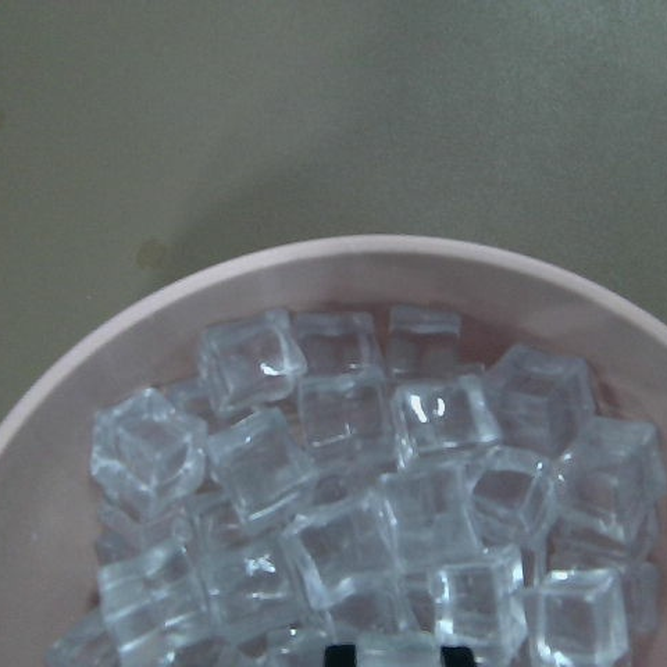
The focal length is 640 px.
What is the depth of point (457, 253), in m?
0.134
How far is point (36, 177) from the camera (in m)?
0.230
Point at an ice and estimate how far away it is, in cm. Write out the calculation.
Position in the image: (538, 389)
Edge pixels: (485, 388), (593, 414)
Apparent span = √((593 - 485)² + (414 - 388)²) = 111 px
Real span ≈ 2.9 cm
Distance = focal length · real span / apparent span = 640 · 2.9 / 111 = 16.7 cm
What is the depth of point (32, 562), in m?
0.168
